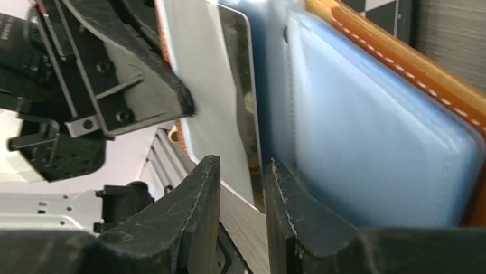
**Relative to the fingertips, is the grey credit card seen at (212, 79) or the card holder seen at (446, 101) nearer?**
The grey credit card

